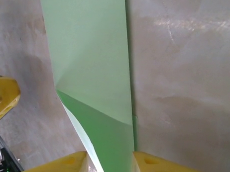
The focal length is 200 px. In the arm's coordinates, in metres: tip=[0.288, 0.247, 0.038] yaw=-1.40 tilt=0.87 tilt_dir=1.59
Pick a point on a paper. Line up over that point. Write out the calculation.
Paper: at (88, 40)
Going straight down, the gripper lands at: (147, 138)
Error right in the picture ~ -0.050 m
Error up in the picture ~ 0.051 m
Picture right, in the arm's axes = (cos(yaw), sin(yaw)) = (cos(-1.40), sin(-1.40)) = (0.170, -0.985)
Picture up, in the arm's axes = (-sin(yaw), cos(yaw)) = (0.985, 0.170)
Move = error right * picture right + error up * picture up = -0.050 * (0.170, -0.985) + 0.051 * (0.985, 0.170) = (0.042, 0.058) m
Target = tip + move = (0.288, 0.247) + (0.042, 0.058) = (0.330, 0.305) m
Length of the move = sqrt(0.042**2 + 0.058**2) = 0.072 m
Lined up before moving (within 0.02 m)? 0.072 >= 0.02, so no
